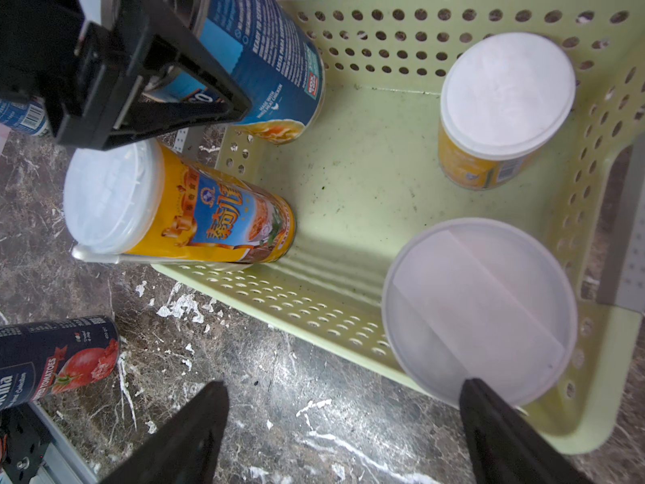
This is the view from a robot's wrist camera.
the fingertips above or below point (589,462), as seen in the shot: above
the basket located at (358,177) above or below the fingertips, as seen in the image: above
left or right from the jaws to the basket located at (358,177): right
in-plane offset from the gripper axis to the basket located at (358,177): 1.4 centimetres right and 2.6 centimetres up
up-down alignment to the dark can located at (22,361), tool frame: 11.3 centimetres down
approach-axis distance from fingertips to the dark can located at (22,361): 11.0 centimetres
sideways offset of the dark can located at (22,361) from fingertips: 29.2 centimetres left
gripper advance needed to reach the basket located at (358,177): 18.7 centimetres
